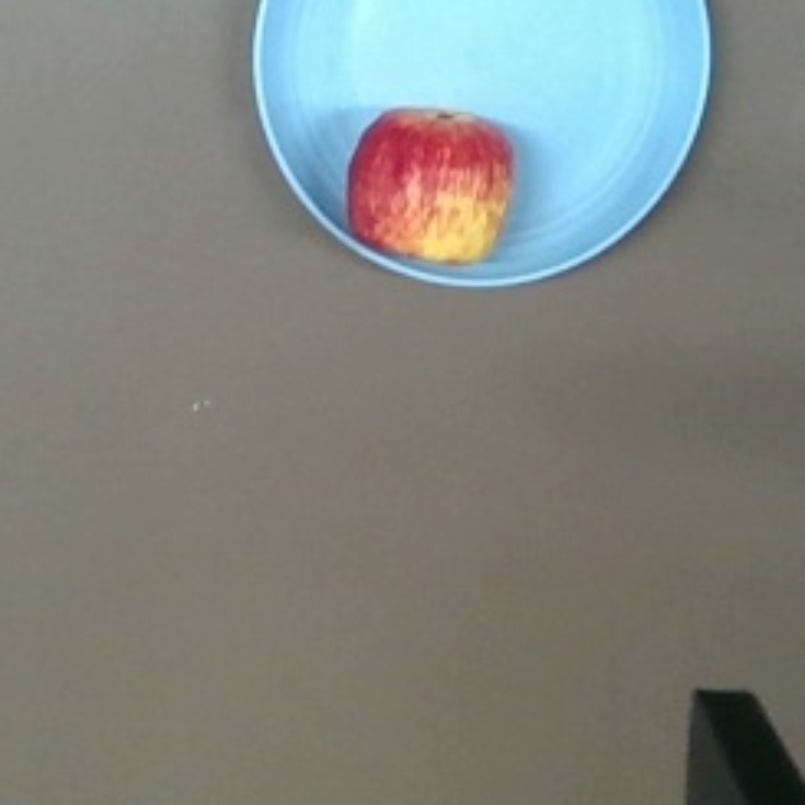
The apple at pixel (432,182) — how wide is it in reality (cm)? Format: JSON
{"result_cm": 7}
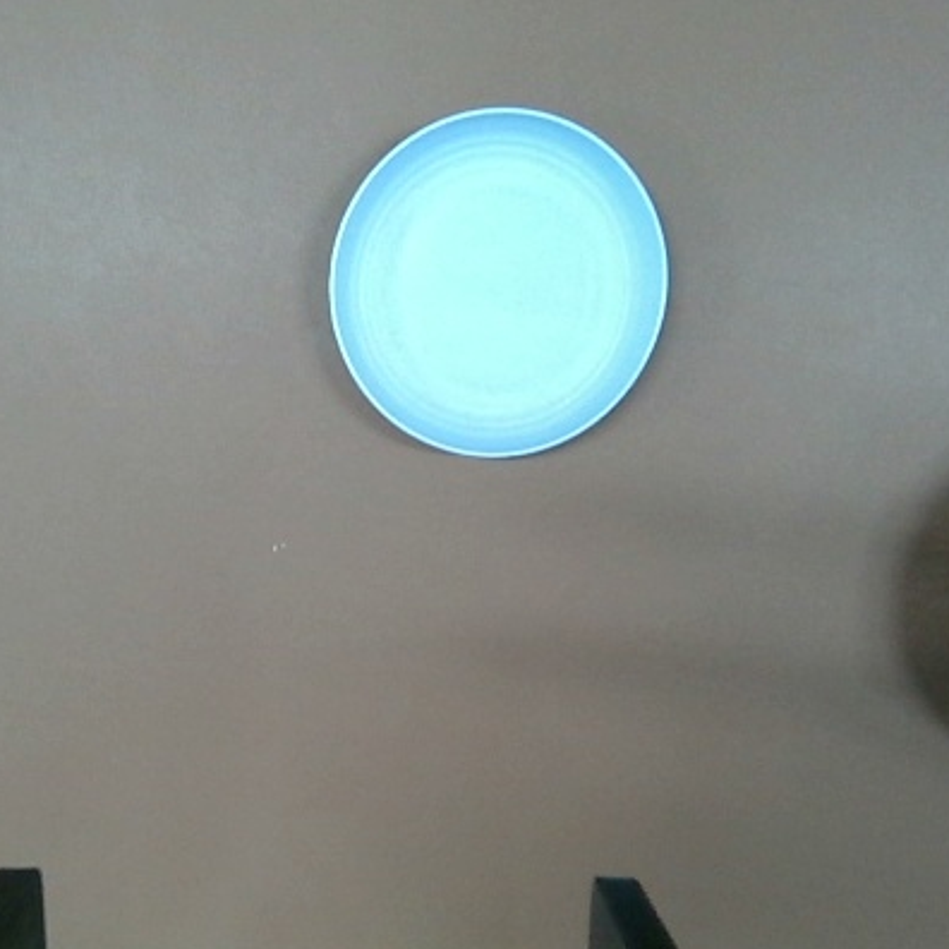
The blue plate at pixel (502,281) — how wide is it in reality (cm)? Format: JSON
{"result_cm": 20}
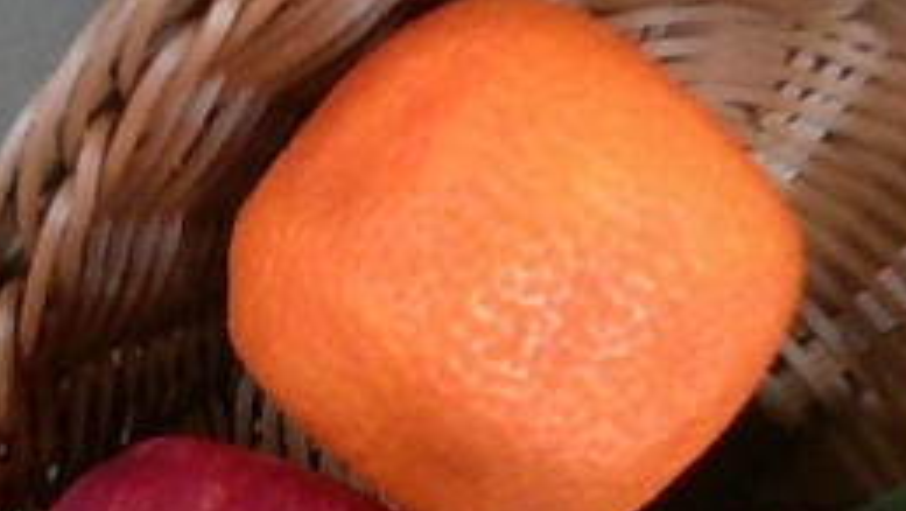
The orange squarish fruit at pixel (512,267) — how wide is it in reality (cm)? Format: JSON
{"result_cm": 7}
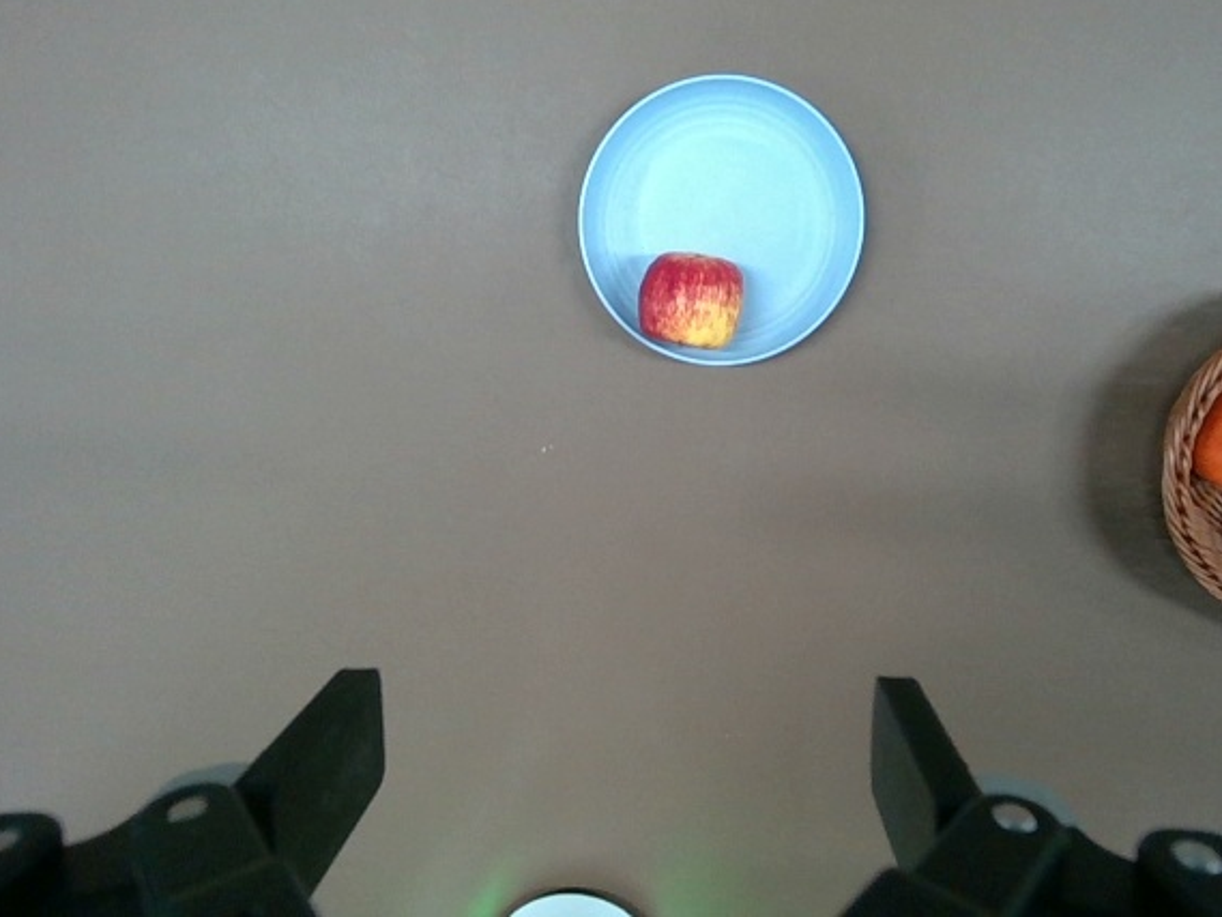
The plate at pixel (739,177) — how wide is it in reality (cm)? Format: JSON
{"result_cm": 20}
